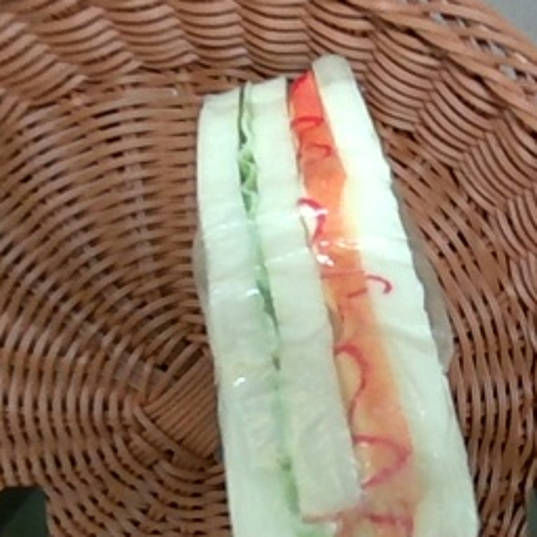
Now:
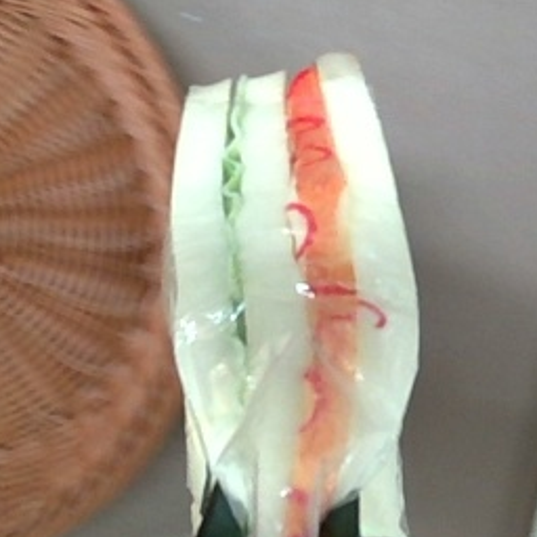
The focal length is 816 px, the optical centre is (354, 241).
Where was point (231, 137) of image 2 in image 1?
moved
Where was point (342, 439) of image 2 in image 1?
moved
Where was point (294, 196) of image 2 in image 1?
moved
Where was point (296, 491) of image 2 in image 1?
moved
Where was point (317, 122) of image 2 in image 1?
moved
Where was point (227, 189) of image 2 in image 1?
moved
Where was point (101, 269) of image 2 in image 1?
hidden
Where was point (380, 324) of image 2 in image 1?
moved
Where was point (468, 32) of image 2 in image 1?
out of view
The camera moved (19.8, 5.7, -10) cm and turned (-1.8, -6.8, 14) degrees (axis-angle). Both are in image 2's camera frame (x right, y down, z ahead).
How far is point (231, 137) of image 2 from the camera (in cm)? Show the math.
In image 1: it moved, so can't triangulate
Depth by eye ≈ 19.4 cm
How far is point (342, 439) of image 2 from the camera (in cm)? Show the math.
In image 1: it moved, so can't triangulate
Depth by eye ≈ 14.7 cm
